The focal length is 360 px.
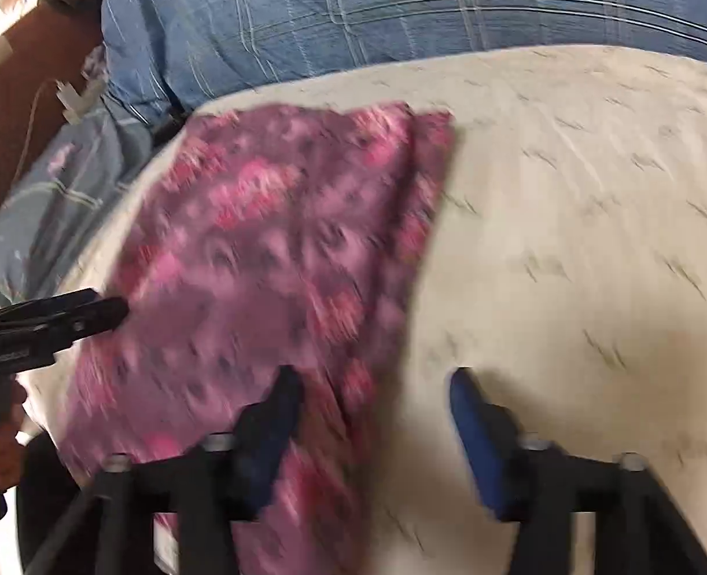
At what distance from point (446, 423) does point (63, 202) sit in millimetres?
634

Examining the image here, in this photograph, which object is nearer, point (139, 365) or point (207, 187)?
point (139, 365)

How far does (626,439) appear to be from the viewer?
0.090m

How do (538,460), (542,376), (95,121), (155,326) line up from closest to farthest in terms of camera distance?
(538,460), (542,376), (155,326), (95,121)

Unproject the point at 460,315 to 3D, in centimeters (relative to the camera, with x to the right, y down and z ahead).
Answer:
(4.4, 1.2, 14.4)

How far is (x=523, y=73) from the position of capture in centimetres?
23.5

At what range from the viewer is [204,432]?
13.1 centimetres

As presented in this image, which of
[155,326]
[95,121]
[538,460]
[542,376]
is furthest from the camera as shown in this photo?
[95,121]

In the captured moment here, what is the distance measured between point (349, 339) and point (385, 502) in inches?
2.53

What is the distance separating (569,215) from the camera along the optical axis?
14.6 centimetres

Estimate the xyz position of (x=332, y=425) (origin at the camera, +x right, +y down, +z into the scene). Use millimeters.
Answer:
(-8, 49, 119)

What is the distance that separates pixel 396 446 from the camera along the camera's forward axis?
0.408ft

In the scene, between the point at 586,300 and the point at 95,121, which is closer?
the point at 586,300

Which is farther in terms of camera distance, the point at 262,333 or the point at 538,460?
the point at 262,333

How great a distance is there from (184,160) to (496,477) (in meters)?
0.275

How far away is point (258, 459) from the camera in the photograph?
7.6 centimetres

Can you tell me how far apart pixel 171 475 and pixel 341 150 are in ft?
0.579

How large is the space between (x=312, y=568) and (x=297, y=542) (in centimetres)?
1.2

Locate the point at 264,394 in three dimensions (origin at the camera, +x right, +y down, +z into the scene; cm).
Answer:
(-3.4, 4.0, 12.8)

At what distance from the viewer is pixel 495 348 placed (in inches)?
5.14

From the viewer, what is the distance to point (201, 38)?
409 millimetres

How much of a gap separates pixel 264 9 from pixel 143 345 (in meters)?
0.436

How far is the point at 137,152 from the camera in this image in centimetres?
49.9
